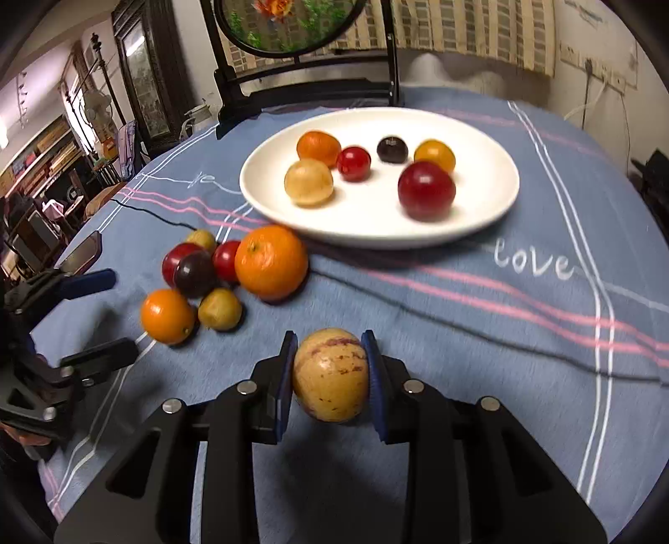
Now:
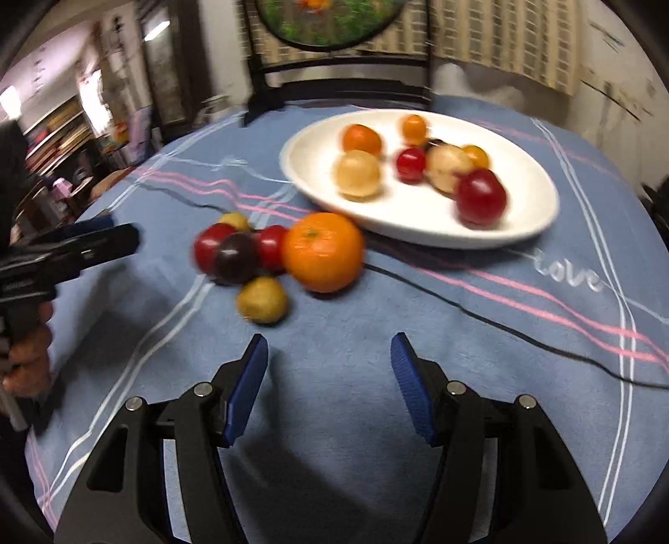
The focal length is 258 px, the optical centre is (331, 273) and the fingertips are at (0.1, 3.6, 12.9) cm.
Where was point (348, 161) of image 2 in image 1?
[296, 171]
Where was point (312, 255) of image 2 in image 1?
[255, 268]
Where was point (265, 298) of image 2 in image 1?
[219, 308]
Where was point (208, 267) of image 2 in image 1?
[172, 284]
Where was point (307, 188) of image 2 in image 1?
[255, 204]
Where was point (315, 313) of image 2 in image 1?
[266, 319]
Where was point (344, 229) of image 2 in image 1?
[284, 241]
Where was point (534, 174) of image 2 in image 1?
[499, 161]
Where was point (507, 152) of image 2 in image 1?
[470, 142]
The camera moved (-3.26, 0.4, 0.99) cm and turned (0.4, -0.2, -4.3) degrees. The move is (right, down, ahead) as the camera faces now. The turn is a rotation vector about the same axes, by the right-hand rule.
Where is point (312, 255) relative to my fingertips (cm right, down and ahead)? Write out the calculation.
In image 1: (255, 268)
Lens distortion: small
Without the rotation = (255, 268) rotated by (-0.4, 0.2, 4.3) degrees = (257, 264)
Parallax in x = 257 - 312 = -55 px
Pixels from centre = 257 - 331 = -74 px
Depth = (focal length * move right - pixels from centre * move ahead) / parallax = (258 * (-3.26) - (-74) * 0.99) / (-55) = (-841.08 - (-73.26)) / (-55) = -767.82 / (-55) = 14.0 cm
Right of the camera = (x - centre x) * depth / focal length = (312 - 331) * 14.0 / 258 = -1.0 cm
Down from the camera = (y - centre y) * depth / focal length = (255 - 273) * 14.0 / 258 = -1.0 cm
Offset = (right, down, depth) - fingertips = (-1.0, -1.0, 14.0) - (0.1, 3.6, 12.9) = (-1.1, -4.6, 1.1) cm
If I closed now, would that point be between the fingertips? no
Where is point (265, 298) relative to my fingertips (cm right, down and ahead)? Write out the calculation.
In image 1: (219, 308)
Lens distortion: too large to triangulate
Depth: about 13.1 cm
Right of the camera: about -3.5 cm
Down from the camera: about 1.3 cm
Offset = (right, down, depth) - fingertips = (-3.5, 1.3, 13.1) - (0.1, 3.6, 12.9) = (-3.6, -2.3, 0.2) cm
If I closed now, would that point be between the fingertips? no
